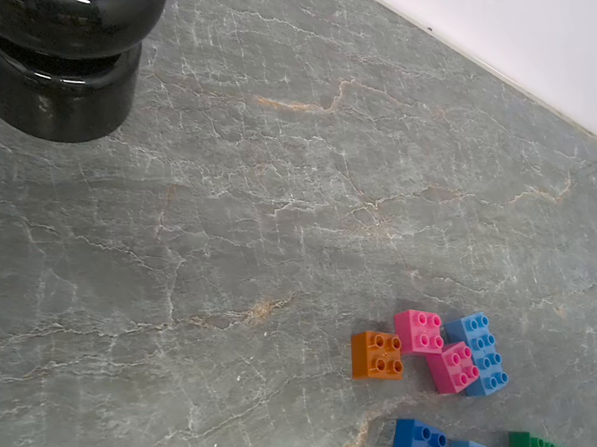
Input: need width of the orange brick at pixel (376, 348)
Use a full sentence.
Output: The physical width of the orange brick at pixel (376, 348) comes out to 0.037 meters.
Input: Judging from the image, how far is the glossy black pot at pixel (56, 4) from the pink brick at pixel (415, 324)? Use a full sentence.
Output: The actual distance between the glossy black pot at pixel (56, 4) and the pink brick at pixel (415, 324) is close to 0.290 meters.
